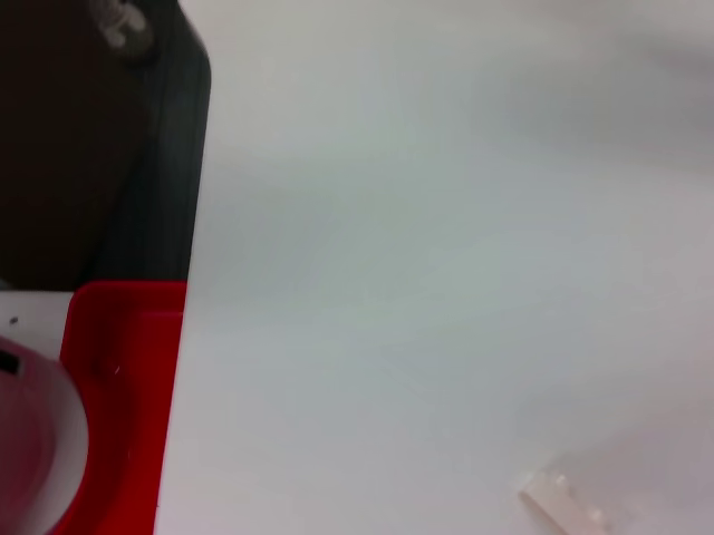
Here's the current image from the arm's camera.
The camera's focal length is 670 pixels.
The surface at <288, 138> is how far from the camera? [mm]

Close to 295 mm.

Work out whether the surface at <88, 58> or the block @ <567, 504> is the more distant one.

The surface at <88, 58>, by depth.

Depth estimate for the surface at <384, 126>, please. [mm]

Roughly 294 mm.

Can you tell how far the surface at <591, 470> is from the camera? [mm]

Maybe 241 mm.

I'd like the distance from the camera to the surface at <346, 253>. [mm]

It's roughly 275 mm from the lens.

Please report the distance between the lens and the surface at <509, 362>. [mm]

Estimated at 256 mm.

